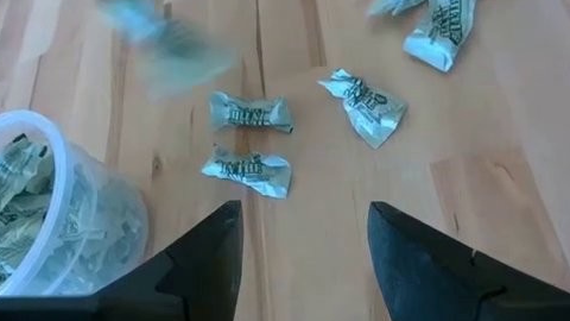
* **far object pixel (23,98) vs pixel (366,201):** pixel (23,98)
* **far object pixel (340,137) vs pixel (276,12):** pixel (276,12)
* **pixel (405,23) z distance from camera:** 236 mm
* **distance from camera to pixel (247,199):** 230 mm
